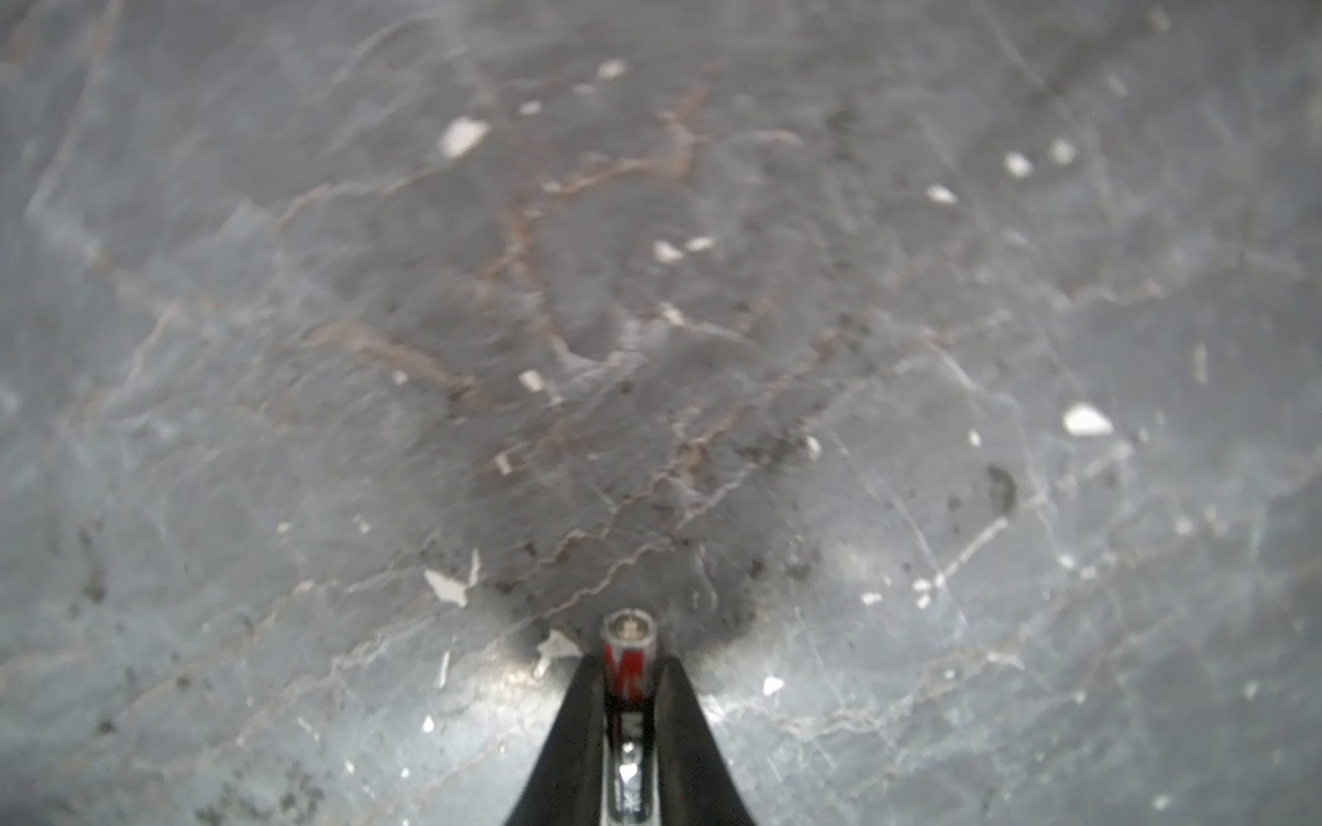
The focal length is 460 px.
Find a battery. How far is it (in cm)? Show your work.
Position in the image: (631, 626)
Edges: (604, 656), (656, 656)
Span in pixels = 656 - 604 = 52 px
Real span ~ 1.0 cm
Distance = focal length * real span / span in pixels = 460 * 1.0 / 52 = 8.8 cm
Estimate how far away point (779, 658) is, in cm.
9.7
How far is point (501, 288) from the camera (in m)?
0.08
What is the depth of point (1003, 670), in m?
0.10
